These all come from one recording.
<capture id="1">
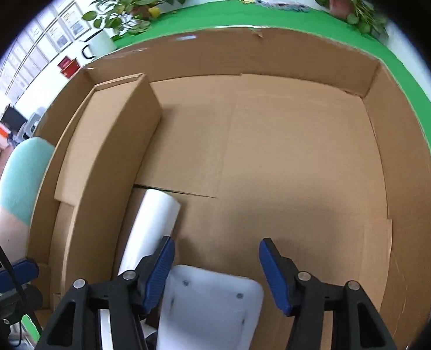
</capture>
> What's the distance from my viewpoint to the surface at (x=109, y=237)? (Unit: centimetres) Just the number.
12.5
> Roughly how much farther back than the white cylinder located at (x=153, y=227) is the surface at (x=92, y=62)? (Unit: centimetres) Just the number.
10.2
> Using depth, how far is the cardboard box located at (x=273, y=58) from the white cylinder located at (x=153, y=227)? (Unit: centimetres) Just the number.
22.6
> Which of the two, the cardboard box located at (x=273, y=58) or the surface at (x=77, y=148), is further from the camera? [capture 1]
cardboard box located at (x=273, y=58)
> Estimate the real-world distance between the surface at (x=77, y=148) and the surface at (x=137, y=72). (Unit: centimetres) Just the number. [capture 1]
16.7
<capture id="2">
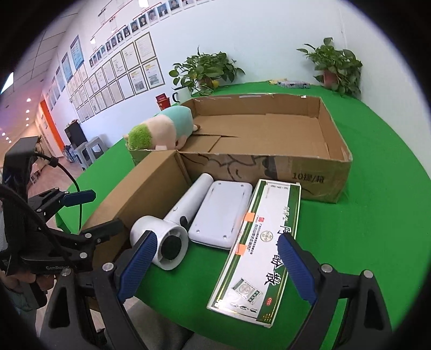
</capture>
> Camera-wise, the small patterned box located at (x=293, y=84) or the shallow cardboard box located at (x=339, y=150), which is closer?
shallow cardboard box
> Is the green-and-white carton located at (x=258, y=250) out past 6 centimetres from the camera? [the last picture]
Yes.
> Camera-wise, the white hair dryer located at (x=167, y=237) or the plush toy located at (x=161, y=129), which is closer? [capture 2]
white hair dryer
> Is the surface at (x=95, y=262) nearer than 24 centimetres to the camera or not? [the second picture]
Yes.
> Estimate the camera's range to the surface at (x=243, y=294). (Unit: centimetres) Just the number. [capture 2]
11.0
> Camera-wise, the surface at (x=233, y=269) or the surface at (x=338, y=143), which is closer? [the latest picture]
surface at (x=233, y=269)
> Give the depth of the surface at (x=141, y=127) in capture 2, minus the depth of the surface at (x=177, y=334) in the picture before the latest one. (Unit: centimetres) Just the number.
21.0
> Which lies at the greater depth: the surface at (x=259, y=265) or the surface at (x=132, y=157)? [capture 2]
surface at (x=132, y=157)
